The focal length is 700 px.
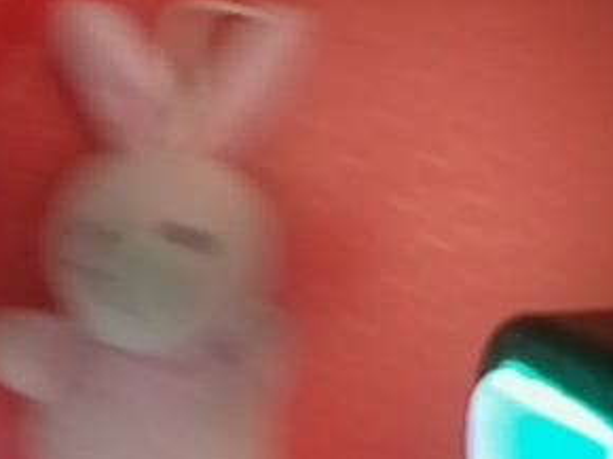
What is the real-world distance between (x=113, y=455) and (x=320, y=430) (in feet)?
0.17

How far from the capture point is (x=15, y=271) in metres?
0.14

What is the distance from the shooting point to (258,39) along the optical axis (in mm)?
125

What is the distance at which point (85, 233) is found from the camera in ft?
0.35

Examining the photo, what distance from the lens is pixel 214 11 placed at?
0.13 m

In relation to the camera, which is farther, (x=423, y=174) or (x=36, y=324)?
(x=423, y=174)

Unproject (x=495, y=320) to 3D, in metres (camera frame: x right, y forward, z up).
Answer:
(0.039, 0.150, -0.019)

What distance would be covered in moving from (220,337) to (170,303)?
0.034 feet

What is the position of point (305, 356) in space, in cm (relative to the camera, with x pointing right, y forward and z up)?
(0.0, 14.5, -2.6)

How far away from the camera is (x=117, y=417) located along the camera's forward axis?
4.22 inches

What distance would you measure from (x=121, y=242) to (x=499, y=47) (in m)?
0.09

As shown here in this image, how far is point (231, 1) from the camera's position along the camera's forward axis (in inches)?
5.49

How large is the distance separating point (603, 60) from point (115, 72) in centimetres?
10.2

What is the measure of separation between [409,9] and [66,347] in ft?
0.31

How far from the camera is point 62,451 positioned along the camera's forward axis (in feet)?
0.35

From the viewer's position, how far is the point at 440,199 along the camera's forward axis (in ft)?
0.48

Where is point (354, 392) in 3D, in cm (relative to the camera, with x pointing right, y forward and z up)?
(1.0, 14.7, -3.3)

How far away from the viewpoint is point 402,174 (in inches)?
5.76

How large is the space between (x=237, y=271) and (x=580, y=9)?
0.10m

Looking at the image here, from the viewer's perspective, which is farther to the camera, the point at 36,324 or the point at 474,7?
the point at 474,7
